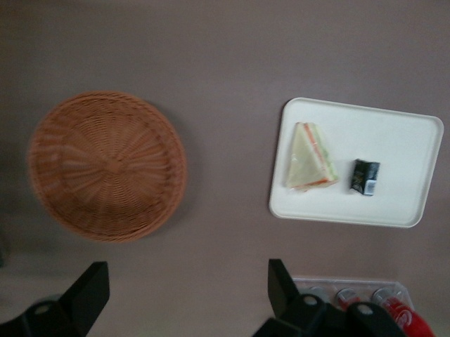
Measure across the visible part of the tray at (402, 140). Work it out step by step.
True span ≈ 26.9 cm
Edges: (348, 222), (364, 106)
Apparent span = √((364 - 348)² + (222 - 106)²) = 117 px
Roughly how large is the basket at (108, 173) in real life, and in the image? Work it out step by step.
True span ≈ 29.1 cm
Edges: (52, 110), (164, 221)
Apparent span = √((164 - 52)² + (221 - 110)²) = 158 px
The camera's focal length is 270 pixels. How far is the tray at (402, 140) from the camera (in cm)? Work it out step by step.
Distance = focal length · true span / apparent span = 270 · 26.9 / 117 = 62.1 cm
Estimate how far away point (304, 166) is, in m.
0.61
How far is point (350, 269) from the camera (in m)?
0.67
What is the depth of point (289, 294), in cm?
11.3
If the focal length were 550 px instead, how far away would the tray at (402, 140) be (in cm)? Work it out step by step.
Distance = focal length · true span / apparent span = 550 · 26.9 / 117 = 126.5 cm
